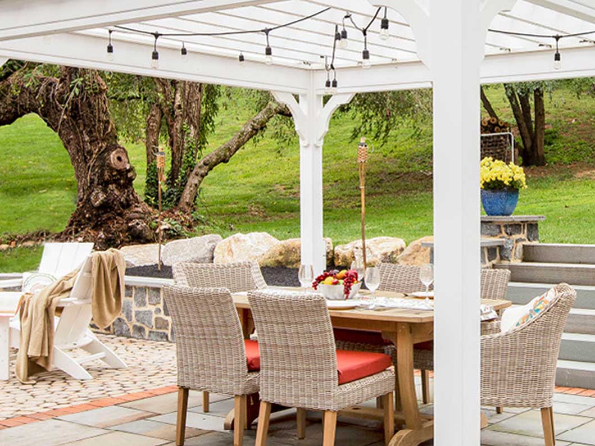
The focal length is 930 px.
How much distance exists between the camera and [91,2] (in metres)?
5.02

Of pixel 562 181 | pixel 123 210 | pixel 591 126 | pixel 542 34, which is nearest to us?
pixel 542 34

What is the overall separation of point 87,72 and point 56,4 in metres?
6.49

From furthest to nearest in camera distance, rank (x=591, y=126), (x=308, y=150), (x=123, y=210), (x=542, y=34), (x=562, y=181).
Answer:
(x=591, y=126)
(x=562, y=181)
(x=123, y=210)
(x=308, y=150)
(x=542, y=34)

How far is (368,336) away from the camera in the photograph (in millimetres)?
5948

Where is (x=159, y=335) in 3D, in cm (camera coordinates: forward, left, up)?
(914, 133, -108)

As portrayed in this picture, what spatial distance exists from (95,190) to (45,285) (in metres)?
4.41

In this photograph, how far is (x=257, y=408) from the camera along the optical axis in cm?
578

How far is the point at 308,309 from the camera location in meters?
4.50

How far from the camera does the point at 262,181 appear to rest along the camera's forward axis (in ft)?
67.3

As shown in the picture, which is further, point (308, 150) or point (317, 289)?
point (308, 150)

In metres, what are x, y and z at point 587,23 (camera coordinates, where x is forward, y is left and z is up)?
(6.61, -2.11, 1.45)

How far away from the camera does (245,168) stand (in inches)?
865

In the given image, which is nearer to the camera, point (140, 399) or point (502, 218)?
point (140, 399)

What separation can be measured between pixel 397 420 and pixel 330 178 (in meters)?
14.9

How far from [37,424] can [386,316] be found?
242 cm

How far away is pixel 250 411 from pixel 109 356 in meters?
2.35

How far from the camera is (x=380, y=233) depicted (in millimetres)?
14455

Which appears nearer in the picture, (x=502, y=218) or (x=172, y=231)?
(x=502, y=218)

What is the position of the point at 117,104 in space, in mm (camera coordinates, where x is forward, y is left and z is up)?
(13060, 2489, 1641)

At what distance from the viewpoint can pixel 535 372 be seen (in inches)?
183

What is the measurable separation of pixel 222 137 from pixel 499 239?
16.0m

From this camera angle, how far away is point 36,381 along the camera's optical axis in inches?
292
